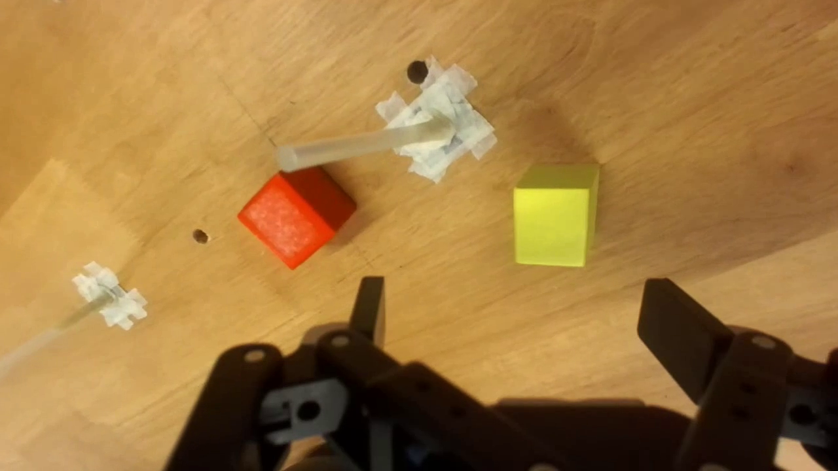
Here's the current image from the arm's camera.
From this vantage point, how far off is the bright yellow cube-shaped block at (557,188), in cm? 18.2 centimetres or so.
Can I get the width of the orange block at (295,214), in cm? Looks like 4.4 centimetres.
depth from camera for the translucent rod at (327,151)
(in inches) Maybe 5.4 inches.
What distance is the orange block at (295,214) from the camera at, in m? Roughly 0.217 metres from the viewpoint.
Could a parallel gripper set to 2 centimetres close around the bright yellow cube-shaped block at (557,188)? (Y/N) N
